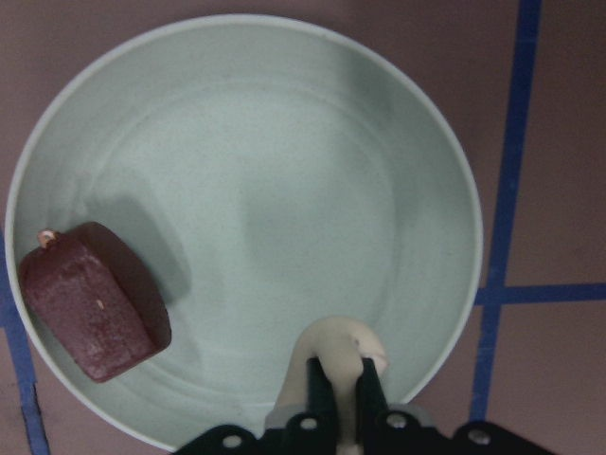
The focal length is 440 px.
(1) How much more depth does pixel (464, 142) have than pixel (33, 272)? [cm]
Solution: Approx. 3.8cm.
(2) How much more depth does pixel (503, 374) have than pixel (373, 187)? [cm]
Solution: Approx. 3.7cm.
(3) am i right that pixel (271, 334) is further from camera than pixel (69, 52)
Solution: Yes.
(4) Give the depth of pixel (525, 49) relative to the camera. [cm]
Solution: Approx. 19.1cm.
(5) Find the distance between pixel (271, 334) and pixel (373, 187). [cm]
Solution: Approx. 8.9cm.
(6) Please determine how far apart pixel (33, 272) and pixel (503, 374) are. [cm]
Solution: Approx. 23.2cm.
